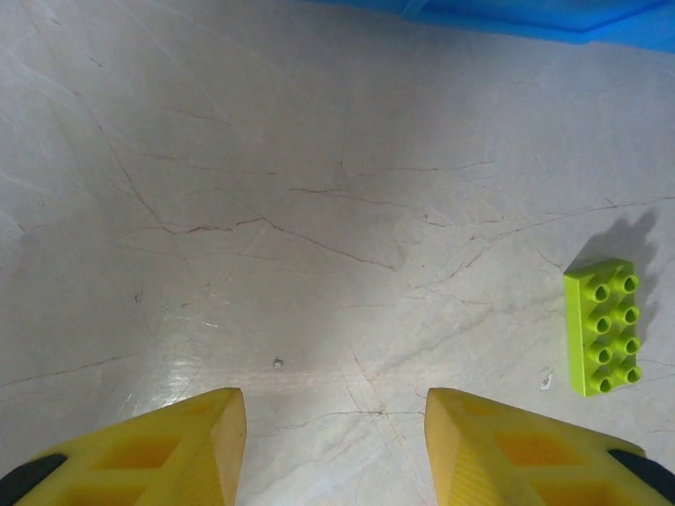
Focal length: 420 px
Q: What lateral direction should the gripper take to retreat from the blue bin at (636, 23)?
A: left
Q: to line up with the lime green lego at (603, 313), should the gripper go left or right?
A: right
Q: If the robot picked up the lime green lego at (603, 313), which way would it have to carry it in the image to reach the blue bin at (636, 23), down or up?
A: up
